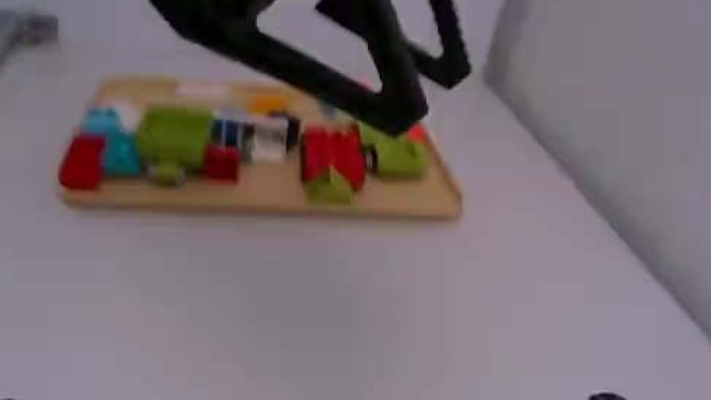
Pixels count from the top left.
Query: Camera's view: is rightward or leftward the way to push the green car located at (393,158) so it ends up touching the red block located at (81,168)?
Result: leftward
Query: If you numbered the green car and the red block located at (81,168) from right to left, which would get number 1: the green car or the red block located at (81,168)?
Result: the green car
